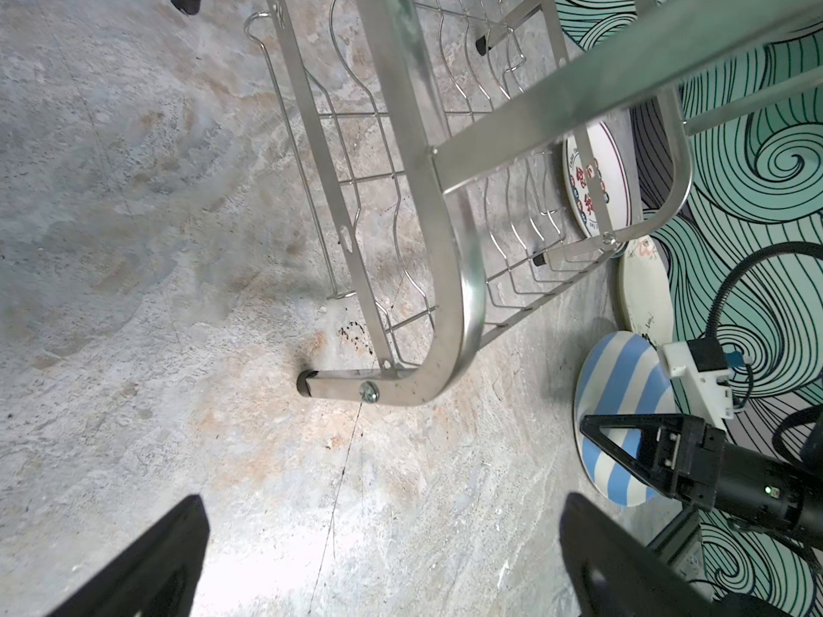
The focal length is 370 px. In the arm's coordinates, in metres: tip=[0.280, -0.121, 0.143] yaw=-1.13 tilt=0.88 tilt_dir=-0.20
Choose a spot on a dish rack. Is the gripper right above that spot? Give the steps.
Dish rack: at (476, 68)
Spot straight below the gripper: (233, 440)
Gap right in the picture ~ 0.222 m
Gap up in the picture ~ 0.335 m
Picture right, in the arm's axes = (cos(yaw), sin(yaw)) = (cos(-1.13), sin(-1.13)) = (0.427, -0.904)
Picture up, in the arm's axes = (-sin(yaw), cos(yaw)) = (0.904, 0.427)
Move = gap right * picture right + gap up * picture up = 0.222 * (0.427, -0.904) + 0.335 * (0.904, 0.427) = (0.398, -0.058) m
Goal = tip + move = (0.280, -0.121) + (0.398, -0.058) = (0.678, -0.179) m
Length of the move = sqrt(0.398**2 + (-0.058)**2) = 0.402 m
Lined up (within 0.02 m)? 0.402 >= 0.02, so no
